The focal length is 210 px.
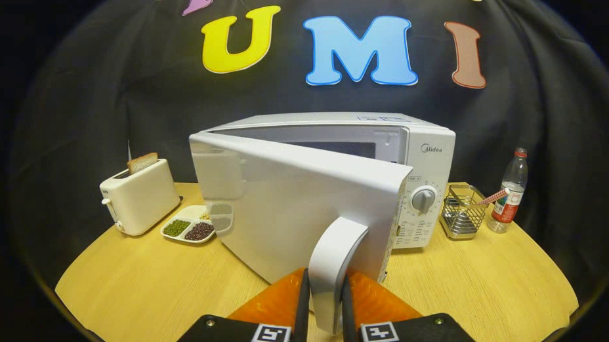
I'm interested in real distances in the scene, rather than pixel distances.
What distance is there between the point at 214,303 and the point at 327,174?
11.41 inches

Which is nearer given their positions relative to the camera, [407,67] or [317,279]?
[317,279]

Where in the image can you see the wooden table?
(148, 287)

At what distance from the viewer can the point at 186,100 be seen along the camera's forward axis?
0.676m

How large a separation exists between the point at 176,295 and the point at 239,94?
66.6 centimetres

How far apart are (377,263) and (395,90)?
618 mm

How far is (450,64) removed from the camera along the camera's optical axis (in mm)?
481

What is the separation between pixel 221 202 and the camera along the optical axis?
0.271m

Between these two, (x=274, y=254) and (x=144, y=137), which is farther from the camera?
(x=144, y=137)

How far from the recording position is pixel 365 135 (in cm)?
27.1

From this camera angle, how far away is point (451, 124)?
55.4 centimetres

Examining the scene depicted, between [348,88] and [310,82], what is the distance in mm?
119

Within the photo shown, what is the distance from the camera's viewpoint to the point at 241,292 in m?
0.262

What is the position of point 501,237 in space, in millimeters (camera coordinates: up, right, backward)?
(-156, 421, -292)

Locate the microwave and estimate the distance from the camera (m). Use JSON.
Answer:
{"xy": [417, 158], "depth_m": 0.250}

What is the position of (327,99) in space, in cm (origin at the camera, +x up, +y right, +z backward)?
(25.7, 6.6, -63.7)

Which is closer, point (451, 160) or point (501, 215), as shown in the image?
point (451, 160)

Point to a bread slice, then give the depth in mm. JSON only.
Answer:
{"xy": [142, 163], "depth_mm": 442}

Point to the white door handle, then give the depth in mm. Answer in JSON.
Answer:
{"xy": [335, 268], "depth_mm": 106}

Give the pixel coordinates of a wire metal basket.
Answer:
(462, 212)

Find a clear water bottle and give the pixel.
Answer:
[517,171]

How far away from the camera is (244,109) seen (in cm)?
67.8

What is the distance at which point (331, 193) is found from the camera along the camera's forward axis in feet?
0.421
